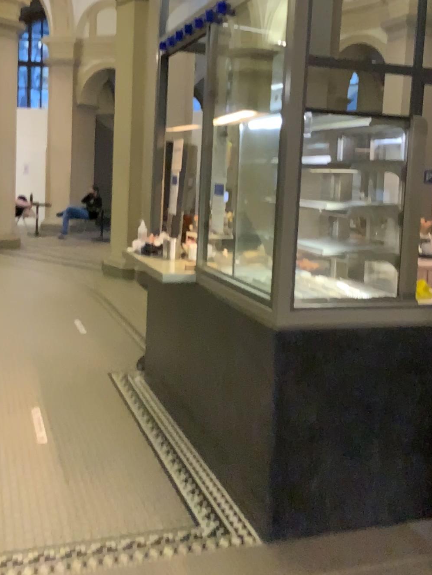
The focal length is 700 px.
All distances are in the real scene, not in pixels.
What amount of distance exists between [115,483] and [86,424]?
0.81m

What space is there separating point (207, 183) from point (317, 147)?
0.66m

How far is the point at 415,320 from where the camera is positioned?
3.13m

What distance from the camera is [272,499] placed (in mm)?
3115

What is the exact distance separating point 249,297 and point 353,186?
1007 mm

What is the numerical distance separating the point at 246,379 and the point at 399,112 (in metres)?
1.44

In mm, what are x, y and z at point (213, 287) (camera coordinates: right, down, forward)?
(-12, 1, 3564)

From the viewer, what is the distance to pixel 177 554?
2.91 metres

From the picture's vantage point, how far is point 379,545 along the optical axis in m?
3.04

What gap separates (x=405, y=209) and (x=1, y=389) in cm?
298

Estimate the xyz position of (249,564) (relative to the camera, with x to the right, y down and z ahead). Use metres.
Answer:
(0.13, 1.10, 2.86)

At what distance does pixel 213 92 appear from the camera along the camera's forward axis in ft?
12.7

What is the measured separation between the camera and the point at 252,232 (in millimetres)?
4333

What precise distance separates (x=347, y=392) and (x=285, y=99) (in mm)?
1315

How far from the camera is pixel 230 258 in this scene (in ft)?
12.9

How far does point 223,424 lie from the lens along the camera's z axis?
3574 millimetres

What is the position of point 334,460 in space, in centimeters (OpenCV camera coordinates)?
(53, 77, 316)

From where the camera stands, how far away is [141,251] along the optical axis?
429 centimetres
